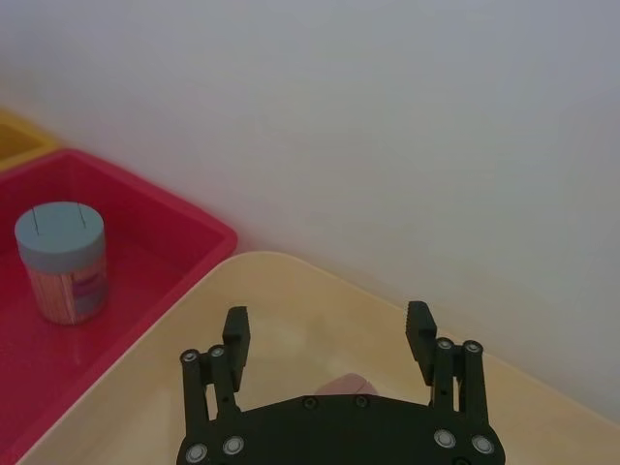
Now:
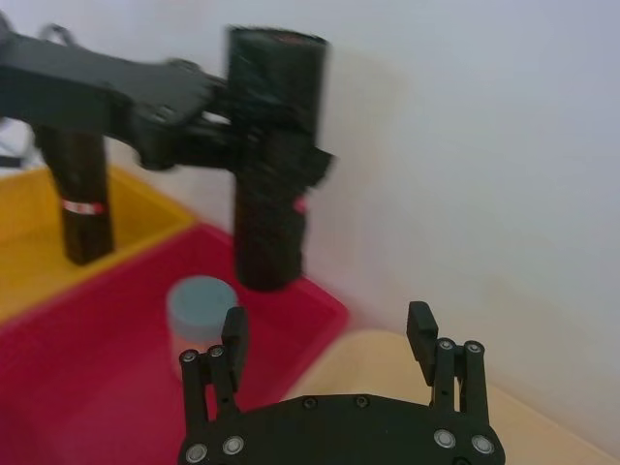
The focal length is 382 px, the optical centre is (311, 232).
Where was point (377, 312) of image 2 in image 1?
[270, 235]
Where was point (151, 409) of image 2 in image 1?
[12, 352]
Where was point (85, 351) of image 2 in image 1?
out of view
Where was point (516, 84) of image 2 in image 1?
out of view
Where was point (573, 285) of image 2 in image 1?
[447, 189]
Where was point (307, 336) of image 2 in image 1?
[198, 265]
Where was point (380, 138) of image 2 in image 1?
[256, 38]
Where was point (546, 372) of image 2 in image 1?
[426, 279]
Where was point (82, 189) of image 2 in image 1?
out of view
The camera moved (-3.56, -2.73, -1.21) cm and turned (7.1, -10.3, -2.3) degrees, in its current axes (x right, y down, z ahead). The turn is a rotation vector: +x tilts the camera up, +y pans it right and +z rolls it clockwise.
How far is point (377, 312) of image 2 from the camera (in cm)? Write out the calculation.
In image 1: (270, 235)
Lens distortion: small
Corrected for the turn = (270, 235) rotated by (-7.1, 10.3, 2.3) degrees = (338, 282)
Disparity in x = 338 - 377 = -39 px
Pixels from centre = 338 - 311 = 27 px
Depth = (focal length * move right - pixels from centre * move ahead) / disparity = (382 * (-3.56) - 27 * (-1.21)) / (-39) = (-1359.92 - (-32.67)) / (-39) = -1327.25 / (-39) = 34.0 cm
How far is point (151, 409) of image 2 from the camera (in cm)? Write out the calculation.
In image 1: (12, 352)
Lens distortion: small
Corrected for the turn = (12, 352) rotated by (-7.1, 10.3, 2.3) degrees = (95, 379)
Disparity in x = 95 - 151 = -56 px
Pixels from centre = 95 - 311 = -216 px
Depth = (focal length * move right - pixels from centre * move ahead) / disparity = (382 * (-3.56) - (-216) * (-1.21)) / (-56) = (-1359.92 - 261.36) / (-56) = -1621.28 / (-56) = 29.0 cm
